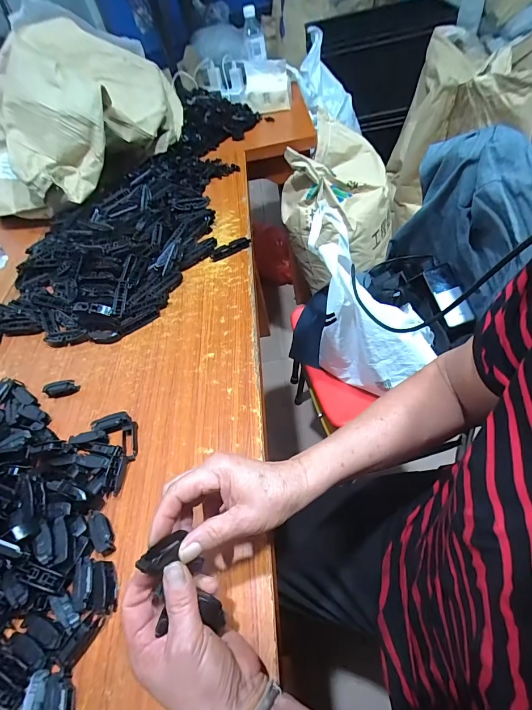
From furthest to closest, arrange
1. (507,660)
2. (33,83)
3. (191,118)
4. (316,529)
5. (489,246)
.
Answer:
(191,118) → (33,83) → (489,246) → (316,529) → (507,660)

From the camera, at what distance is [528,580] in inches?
7.62

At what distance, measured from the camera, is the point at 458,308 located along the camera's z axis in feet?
2.032

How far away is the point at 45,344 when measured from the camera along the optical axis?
609 mm

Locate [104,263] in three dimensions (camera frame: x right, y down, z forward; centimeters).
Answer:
(-29.7, -16.4, 67.9)

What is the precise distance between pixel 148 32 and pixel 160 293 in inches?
75.68

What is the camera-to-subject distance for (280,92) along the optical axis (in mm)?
1097

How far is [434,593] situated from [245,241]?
60.7 centimetres

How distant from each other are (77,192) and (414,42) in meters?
1.626

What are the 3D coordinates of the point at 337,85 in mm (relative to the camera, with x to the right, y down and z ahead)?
(270, -997, 1398)

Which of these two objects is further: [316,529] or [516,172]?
[516,172]

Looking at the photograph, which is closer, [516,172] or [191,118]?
[516,172]

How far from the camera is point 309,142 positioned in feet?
3.200

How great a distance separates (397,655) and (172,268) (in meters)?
0.650

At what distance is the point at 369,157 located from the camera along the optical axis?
3.229 feet

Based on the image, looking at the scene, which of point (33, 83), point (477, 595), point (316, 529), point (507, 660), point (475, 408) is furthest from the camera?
point (33, 83)

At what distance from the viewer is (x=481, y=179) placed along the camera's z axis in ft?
1.768

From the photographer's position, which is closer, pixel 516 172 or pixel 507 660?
pixel 507 660

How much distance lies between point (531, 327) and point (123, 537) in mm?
430

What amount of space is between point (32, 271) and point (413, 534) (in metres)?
0.803

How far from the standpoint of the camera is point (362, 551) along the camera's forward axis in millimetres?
416

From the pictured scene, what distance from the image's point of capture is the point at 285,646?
0.698 metres

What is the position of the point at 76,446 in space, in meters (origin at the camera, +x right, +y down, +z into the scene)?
(-0.243, 0.120, 0.451)
